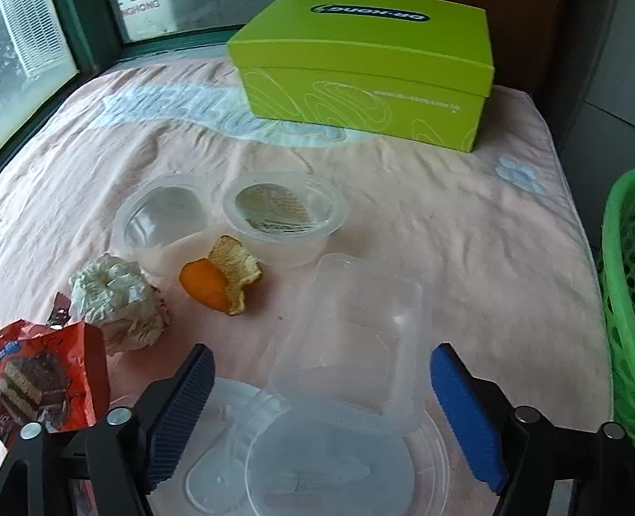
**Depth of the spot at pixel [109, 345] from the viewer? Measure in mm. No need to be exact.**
approx. 156 millimeters

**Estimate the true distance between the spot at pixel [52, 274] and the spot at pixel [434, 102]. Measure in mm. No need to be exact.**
approx. 336 millimeters

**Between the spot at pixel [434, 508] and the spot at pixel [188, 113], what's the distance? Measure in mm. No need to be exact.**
approx. 399 millimeters

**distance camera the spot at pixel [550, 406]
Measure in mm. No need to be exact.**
approx. 140 millimeters

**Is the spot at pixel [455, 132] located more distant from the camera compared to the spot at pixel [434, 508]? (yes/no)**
yes

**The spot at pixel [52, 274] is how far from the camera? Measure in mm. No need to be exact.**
approx. 218 millimeters

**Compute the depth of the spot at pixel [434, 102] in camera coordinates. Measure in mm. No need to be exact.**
approx. 225 millimeters

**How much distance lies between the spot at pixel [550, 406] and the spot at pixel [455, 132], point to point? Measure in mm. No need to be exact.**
approx. 210 millimeters

